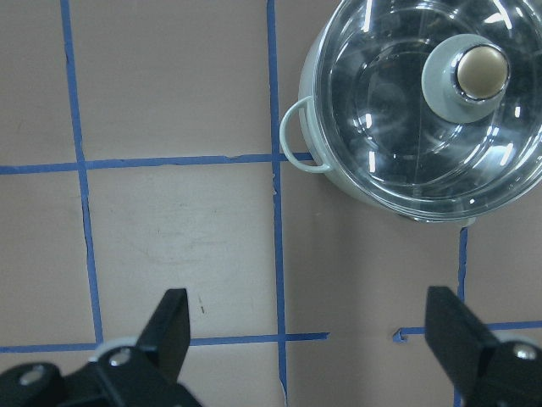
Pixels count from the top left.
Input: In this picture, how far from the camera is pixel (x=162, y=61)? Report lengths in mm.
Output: about 468 millimetres
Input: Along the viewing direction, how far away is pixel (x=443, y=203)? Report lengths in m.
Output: about 0.384 metres
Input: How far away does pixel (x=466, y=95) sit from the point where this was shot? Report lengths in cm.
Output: about 30.3 centimetres
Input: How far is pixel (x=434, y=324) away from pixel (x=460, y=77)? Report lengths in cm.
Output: about 23.1 centimetres
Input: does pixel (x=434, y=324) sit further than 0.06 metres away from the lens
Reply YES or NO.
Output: YES
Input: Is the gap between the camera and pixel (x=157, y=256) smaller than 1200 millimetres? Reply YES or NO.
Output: YES
